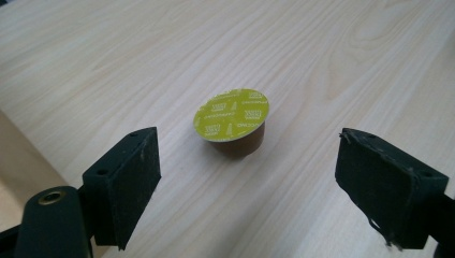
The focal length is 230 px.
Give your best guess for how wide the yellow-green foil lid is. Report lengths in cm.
5.3 centimeters.

